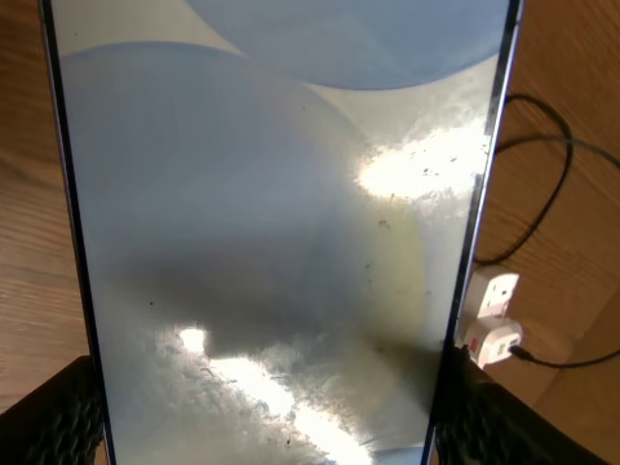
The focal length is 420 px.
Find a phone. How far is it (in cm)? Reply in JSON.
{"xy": [277, 123], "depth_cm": 7.0}
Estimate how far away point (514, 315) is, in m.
0.601
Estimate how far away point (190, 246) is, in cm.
7.7
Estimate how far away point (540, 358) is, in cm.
70.3
